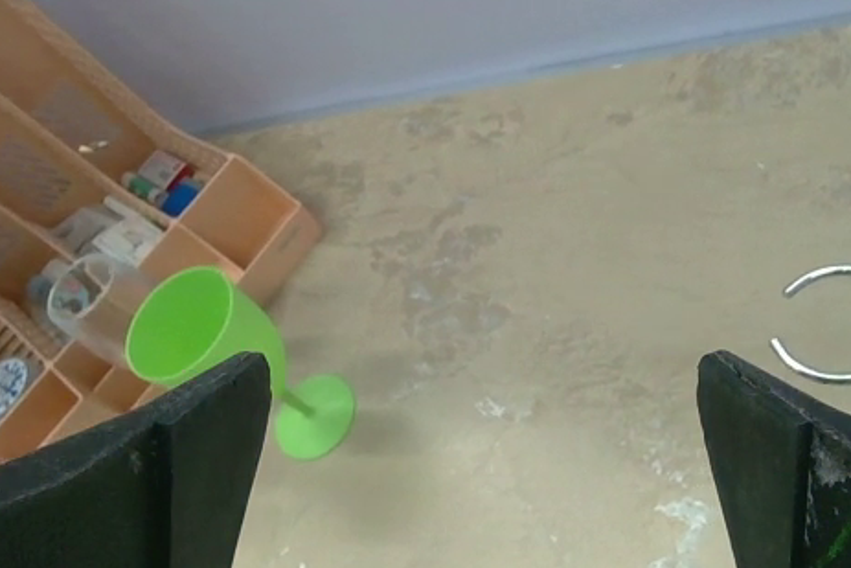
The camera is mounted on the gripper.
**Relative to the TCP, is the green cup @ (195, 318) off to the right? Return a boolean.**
false

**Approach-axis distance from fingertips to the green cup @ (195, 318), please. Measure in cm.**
about 22.2 centimeters

